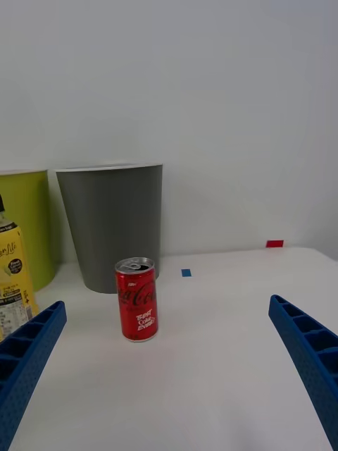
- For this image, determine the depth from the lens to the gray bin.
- ~473 mm
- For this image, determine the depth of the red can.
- ~357 mm
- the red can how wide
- ~50 mm
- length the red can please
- ~114 mm
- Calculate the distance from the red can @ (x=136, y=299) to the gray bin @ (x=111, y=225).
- ~160 mm
